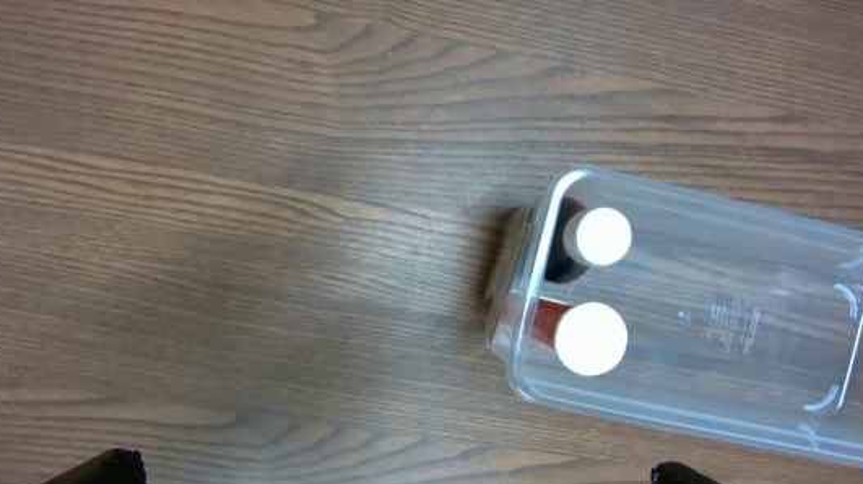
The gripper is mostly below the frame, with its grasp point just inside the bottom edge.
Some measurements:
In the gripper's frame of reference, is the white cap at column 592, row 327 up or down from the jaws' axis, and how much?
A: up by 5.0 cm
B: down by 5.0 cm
B
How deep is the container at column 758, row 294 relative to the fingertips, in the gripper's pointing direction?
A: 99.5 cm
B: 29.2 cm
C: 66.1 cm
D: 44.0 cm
B
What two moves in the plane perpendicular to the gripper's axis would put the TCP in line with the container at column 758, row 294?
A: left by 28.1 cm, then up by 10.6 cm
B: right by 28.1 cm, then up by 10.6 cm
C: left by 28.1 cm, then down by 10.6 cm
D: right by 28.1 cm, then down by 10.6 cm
D
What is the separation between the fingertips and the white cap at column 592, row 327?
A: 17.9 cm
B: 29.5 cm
A
